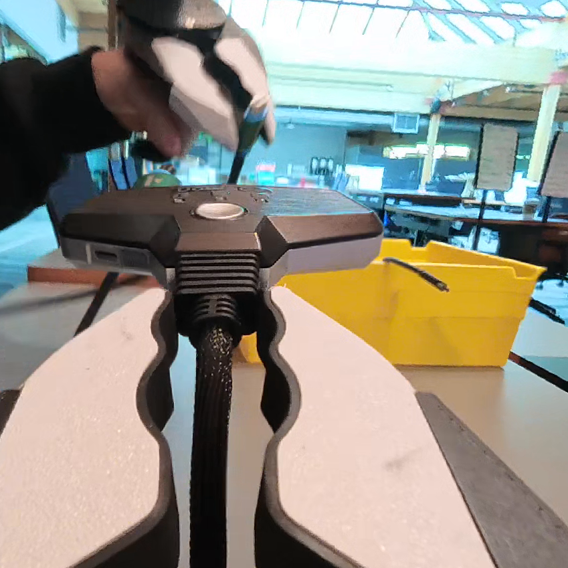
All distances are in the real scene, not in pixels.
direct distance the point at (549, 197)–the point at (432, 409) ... 3369 millimetres
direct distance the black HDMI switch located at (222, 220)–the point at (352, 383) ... 76 millimetres
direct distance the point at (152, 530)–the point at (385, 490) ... 33 millimetres
